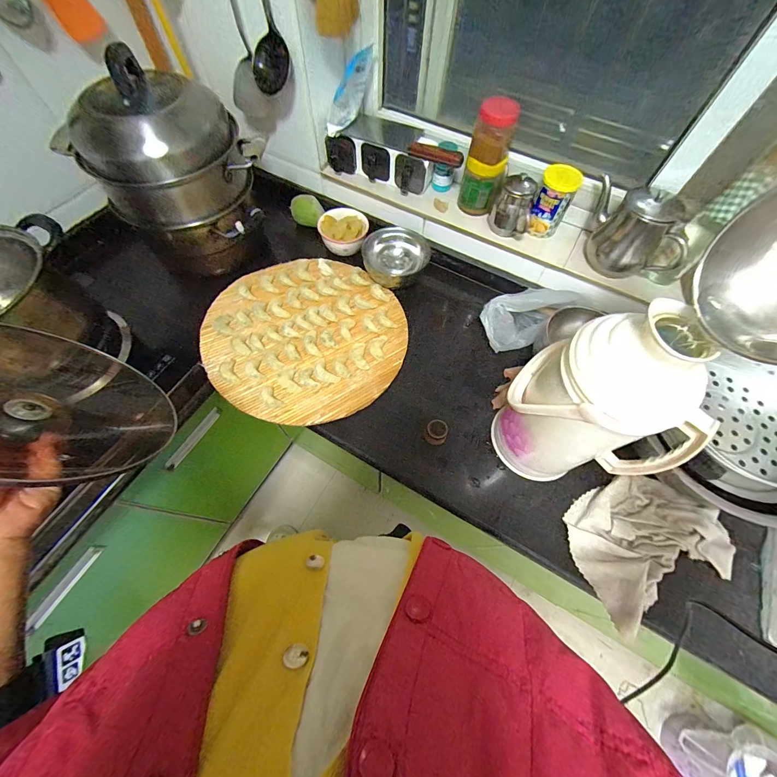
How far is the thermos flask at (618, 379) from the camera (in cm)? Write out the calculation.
Opposite edges: (492, 424), (719, 424)
Real size: about 33.6 cm
Size in pixels = 719 - 492 = 227 px
Focal length: about 330 px
Depth = focal length * real size / size in pixels = 330 * 33.6 / 227 = 48.8 cm
